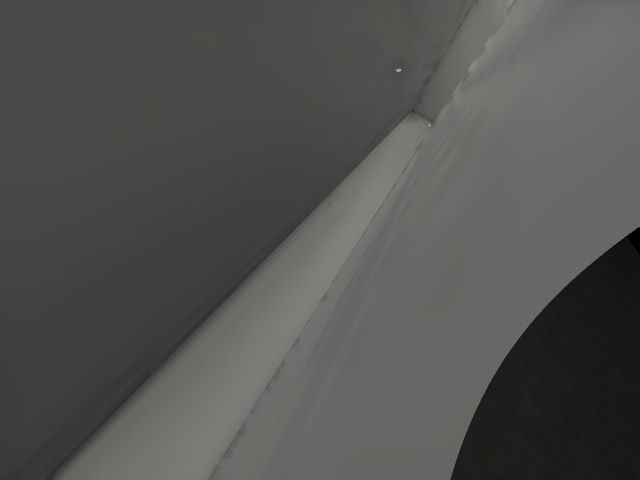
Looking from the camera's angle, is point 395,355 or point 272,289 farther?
point 272,289

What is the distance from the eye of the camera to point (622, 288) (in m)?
1.102

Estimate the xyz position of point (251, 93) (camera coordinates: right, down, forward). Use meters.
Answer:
(-0.062, -0.132, 0.231)

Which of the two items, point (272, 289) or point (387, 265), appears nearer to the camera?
point (387, 265)

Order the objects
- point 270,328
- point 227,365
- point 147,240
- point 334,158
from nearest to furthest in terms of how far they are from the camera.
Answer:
1. point 147,240
2. point 227,365
3. point 270,328
4. point 334,158

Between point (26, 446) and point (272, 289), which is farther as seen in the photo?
point (272, 289)

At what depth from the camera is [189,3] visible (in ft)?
0.471

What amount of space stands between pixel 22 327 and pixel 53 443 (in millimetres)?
212

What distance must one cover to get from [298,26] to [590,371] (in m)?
1.082

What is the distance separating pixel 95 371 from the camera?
0.265 meters

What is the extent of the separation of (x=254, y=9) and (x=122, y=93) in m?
0.113

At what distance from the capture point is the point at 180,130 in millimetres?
187

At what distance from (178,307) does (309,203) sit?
40.5 centimetres

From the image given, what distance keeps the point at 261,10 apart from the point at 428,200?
0.210 m

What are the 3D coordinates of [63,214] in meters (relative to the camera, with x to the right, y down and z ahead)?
(-0.149, -0.015, 0.149)

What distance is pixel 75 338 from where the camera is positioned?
0.702ft

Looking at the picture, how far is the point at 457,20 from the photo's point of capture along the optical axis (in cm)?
114.1

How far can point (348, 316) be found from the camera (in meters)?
0.078

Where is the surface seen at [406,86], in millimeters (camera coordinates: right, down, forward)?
(321, -569, 954)

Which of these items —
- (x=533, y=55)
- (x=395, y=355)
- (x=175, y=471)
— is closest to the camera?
(x=395, y=355)

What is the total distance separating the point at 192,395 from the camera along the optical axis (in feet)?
1.308

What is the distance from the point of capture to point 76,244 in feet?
0.547

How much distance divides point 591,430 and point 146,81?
1.019 metres
